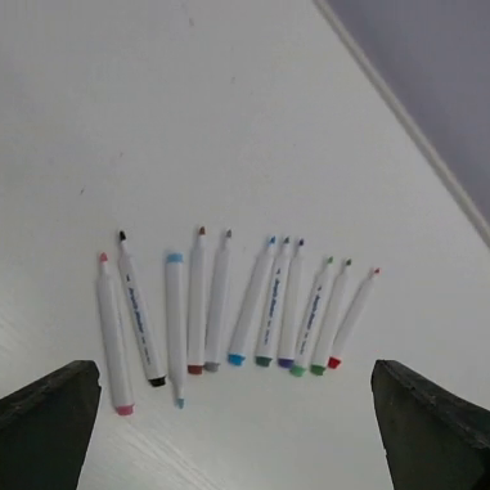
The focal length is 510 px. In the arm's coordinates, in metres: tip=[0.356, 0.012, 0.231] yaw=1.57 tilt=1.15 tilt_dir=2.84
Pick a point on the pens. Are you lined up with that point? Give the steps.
Pens: at (219, 309)
Spot straight below the gripper: (64, 388)
Offset right in the image ≈ 0.108 m
Offset up in the image ≈ 0.061 m
Image right, in the arm's axes = (cos(yaw), sin(yaw)) = (cos(1.57), sin(1.57)) = (0.001, 1.000)
Image up, in the arm's axes = (-sin(yaw), cos(yaw)) = (-1.000, 0.001)
Move = offset right * image right + offset up * image up = 0.108 * (0.001, 1.000) + 0.061 * (-1.000, 0.001) = (-0.061, 0.108) m
Target = tip + move = (0.356, 0.012) + (-0.061, 0.108) = (0.295, 0.120) m
Distance to move = sqrt((-0.061)^2 + 0.108^2) = 0.124 m
Lined up (within 0.02 m)? 0.124 >= 0.02, so no
